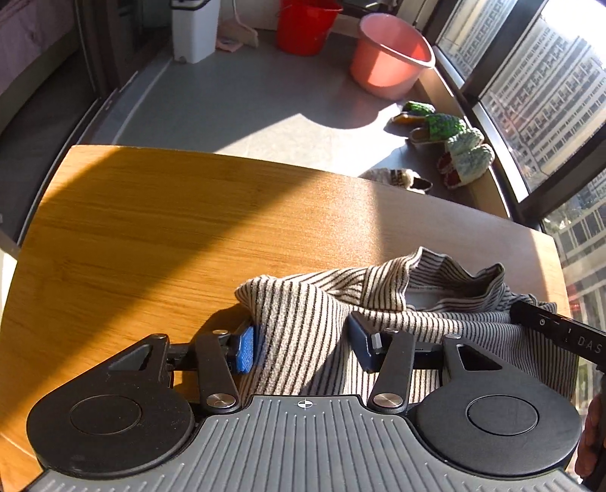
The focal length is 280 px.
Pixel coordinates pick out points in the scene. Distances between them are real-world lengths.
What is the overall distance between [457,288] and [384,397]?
0.17 m

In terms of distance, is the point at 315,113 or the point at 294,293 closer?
the point at 294,293

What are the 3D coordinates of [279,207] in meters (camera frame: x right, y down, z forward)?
(-0.021, -0.036, 0.235)

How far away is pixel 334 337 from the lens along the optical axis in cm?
13.8

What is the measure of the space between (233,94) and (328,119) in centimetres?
41.5

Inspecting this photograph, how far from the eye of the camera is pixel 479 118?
3.414 feet

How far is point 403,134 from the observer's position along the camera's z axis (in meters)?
1.21

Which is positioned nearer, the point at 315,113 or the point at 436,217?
the point at 436,217

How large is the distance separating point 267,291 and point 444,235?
21.6 centimetres

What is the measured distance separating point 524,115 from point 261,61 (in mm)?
1260

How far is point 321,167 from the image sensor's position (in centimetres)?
96.9

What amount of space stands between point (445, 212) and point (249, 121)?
2.933 feet

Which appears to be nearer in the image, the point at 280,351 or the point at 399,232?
the point at 280,351

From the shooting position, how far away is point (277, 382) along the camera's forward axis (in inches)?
5.00

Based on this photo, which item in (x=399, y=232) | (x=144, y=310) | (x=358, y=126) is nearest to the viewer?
(x=144, y=310)

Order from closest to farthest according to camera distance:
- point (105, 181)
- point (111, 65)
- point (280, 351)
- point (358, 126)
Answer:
point (280, 351) → point (105, 181) → point (111, 65) → point (358, 126)

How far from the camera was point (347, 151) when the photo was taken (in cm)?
104.6

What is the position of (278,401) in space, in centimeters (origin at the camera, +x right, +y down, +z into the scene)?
(-0.6, 3.7, 6.3)

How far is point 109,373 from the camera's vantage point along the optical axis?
2.44 inches

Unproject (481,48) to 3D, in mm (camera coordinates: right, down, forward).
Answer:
(960, -1099, 1008)

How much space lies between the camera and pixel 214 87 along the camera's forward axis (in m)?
1.02

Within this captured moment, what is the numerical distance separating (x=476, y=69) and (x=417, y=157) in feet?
1.96

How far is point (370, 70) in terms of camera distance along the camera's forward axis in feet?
3.69
